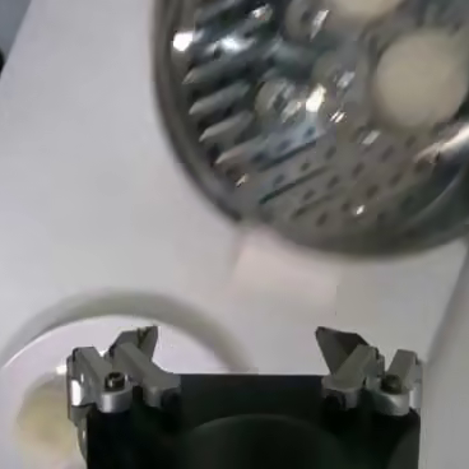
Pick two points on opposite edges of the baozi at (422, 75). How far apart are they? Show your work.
True span ≈ 7.3 cm
Edge pixels: (409, 35), (438, 121)
Span in pixels = √((438 − 409)² + (121 − 35)²) = 91 px
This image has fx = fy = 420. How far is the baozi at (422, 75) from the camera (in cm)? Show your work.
Distance = focal length × true span / span in pixels = 420 × 7.3 / 91 = 33.7 cm
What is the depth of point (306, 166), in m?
0.350
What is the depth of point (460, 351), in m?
0.531
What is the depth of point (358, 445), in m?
0.131
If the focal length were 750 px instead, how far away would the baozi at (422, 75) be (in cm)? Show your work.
Distance = focal length × true span / span in pixels = 750 × 7.3 / 91 = 60.2 cm
